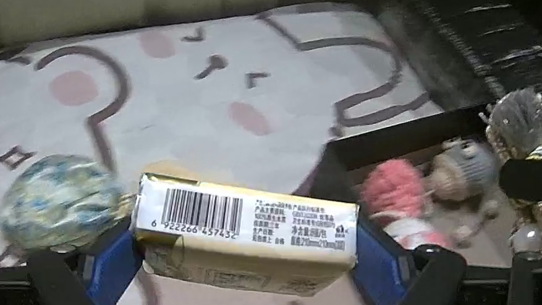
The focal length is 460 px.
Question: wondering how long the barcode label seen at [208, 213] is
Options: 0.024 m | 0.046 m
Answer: 0.024 m

